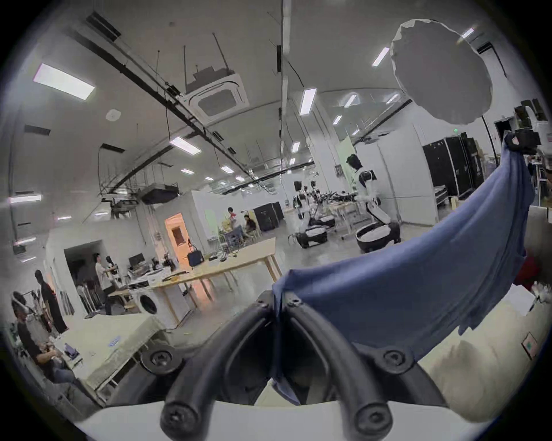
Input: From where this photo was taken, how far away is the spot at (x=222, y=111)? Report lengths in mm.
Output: 2545 millimetres.
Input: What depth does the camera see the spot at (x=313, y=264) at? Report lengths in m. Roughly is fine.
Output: 2.74 metres.
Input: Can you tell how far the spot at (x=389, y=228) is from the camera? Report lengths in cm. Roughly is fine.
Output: 205 centimetres.
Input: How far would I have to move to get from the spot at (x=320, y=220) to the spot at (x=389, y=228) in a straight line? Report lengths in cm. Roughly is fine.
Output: 260 centimetres.
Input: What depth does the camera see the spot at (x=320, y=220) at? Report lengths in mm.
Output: 4616 millimetres.
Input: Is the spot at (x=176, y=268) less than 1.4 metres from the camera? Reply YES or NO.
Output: NO.
